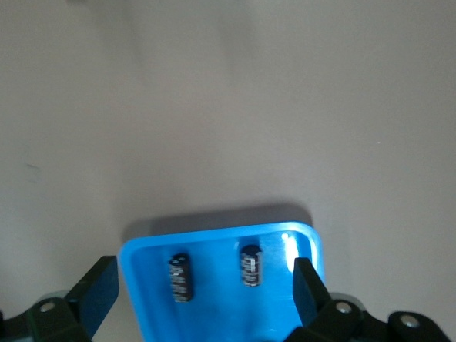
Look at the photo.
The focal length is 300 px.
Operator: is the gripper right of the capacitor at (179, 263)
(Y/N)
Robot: Y.
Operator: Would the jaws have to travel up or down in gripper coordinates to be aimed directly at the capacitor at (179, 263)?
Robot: Down.
